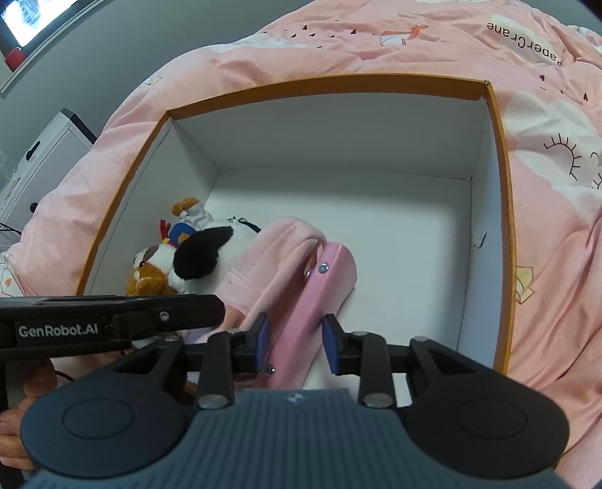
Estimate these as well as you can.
How far is the pink case at (320, 293) from where the picture was taken (inches)?
6.0
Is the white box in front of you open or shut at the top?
The white box is open at the top.
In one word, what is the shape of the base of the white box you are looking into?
Rectangular
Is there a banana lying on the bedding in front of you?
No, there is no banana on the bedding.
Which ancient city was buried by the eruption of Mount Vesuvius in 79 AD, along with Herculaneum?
Pompeii
